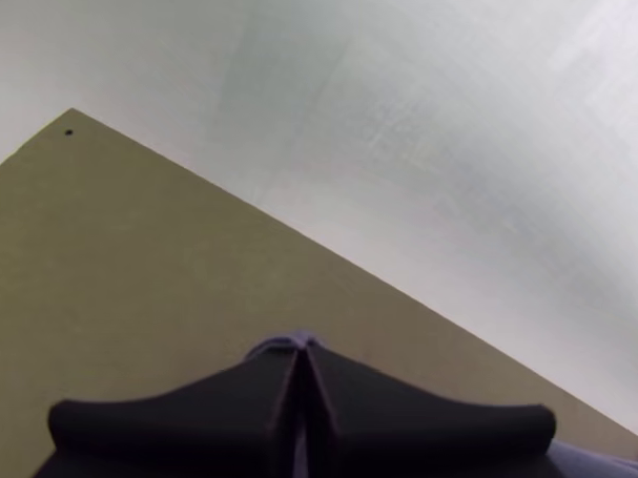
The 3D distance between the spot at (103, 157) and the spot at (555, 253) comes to 39 cm.
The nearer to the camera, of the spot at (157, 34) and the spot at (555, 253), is the spot at (157, 34).
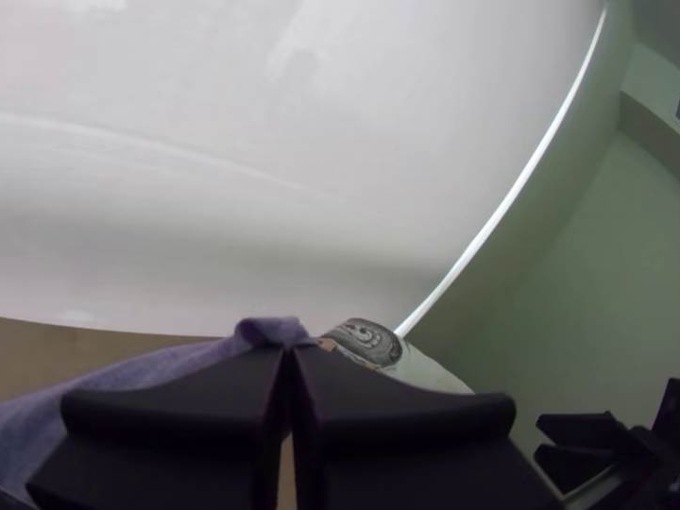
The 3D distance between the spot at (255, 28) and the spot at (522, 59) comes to 54 cm.
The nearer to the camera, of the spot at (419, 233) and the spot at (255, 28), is the spot at (255, 28).
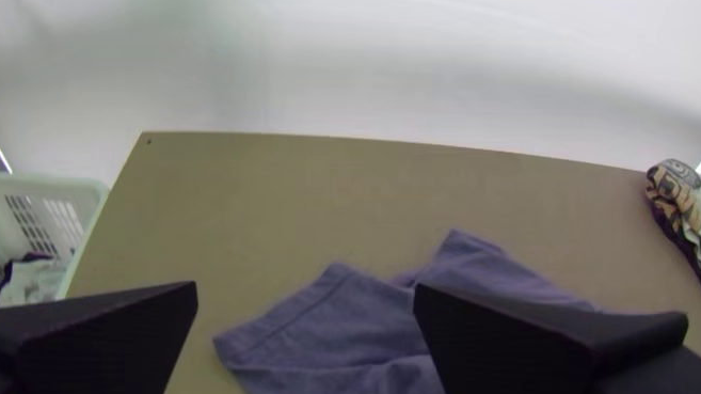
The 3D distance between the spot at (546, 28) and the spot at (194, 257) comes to 60 cm.
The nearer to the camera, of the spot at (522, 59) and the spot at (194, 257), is the spot at (194, 257).
